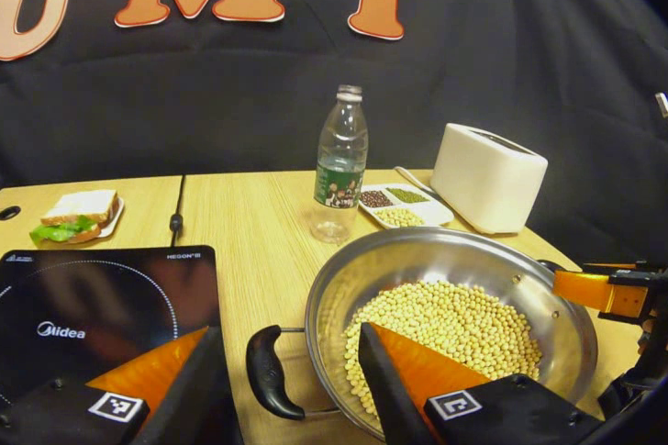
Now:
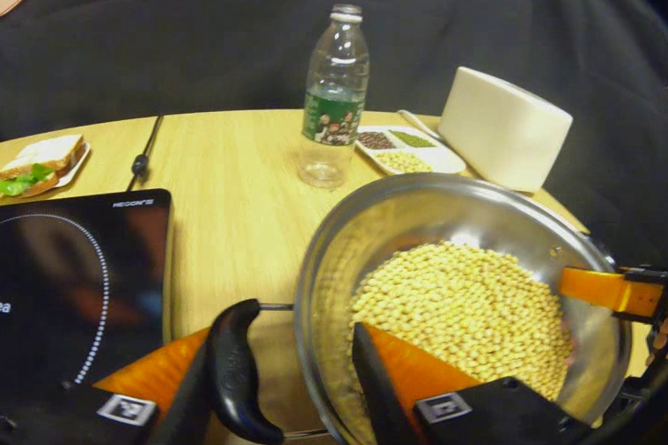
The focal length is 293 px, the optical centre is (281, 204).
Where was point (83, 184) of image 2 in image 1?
[122, 236]
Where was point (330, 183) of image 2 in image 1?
[338, 239]
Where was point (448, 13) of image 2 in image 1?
[437, 72]
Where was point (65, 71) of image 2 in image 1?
[94, 126]
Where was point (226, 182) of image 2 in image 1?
[251, 238]
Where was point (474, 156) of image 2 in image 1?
[461, 206]
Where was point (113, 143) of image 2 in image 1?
[143, 200]
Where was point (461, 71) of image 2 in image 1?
[449, 127]
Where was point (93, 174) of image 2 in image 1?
[129, 228]
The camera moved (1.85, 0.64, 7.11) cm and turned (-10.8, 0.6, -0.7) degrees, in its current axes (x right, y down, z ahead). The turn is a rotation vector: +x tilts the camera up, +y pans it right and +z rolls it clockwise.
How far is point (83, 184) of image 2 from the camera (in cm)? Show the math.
Same point in image 1: (122, 236)
Lens distortion: too large to triangulate
Estimated depth ≈ 31.8 cm
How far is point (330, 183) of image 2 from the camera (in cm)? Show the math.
Same point in image 1: (338, 239)
Lens distortion: small
Corrected for the turn = (338, 239) rotated by (10.8, -0.6, 0.7) degrees = (334, 184)
Parallax in x = 334 − 330 = 4 px, too small to triangulate
Estimated depth ≈ 33.2 cm
